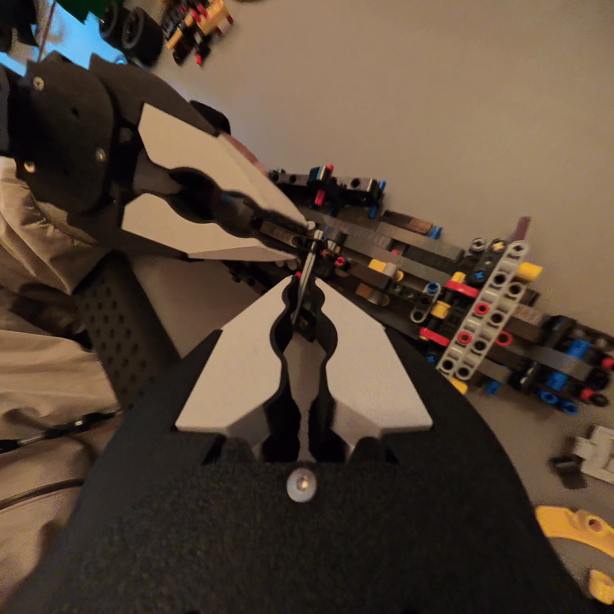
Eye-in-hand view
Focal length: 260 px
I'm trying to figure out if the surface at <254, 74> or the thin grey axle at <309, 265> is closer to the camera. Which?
The thin grey axle at <309, 265>.

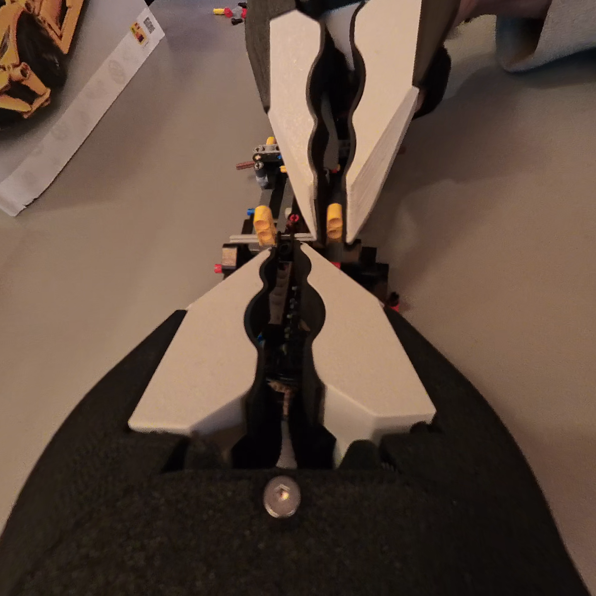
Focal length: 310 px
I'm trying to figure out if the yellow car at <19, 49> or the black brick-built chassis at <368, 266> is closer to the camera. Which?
The black brick-built chassis.

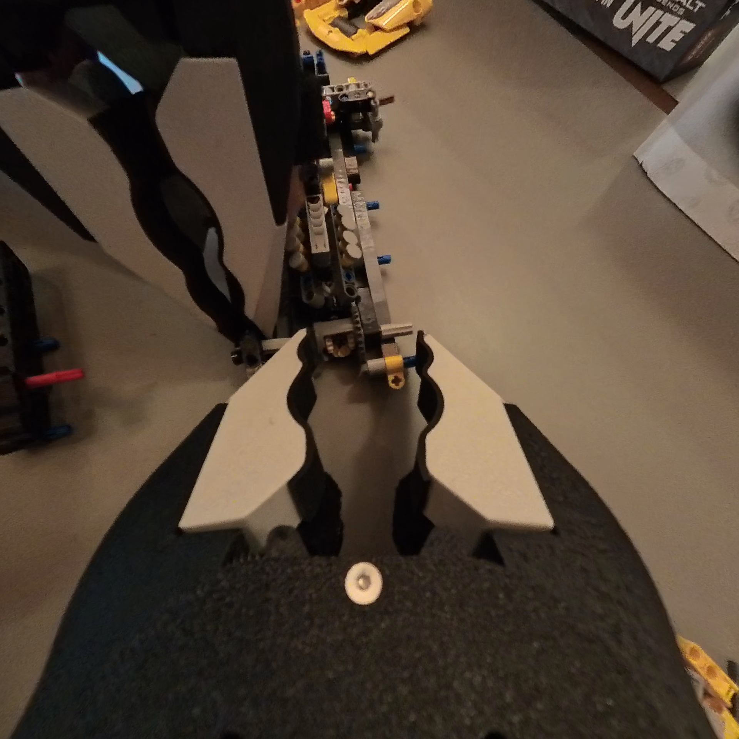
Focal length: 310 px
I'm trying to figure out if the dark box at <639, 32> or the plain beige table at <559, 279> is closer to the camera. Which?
The plain beige table.

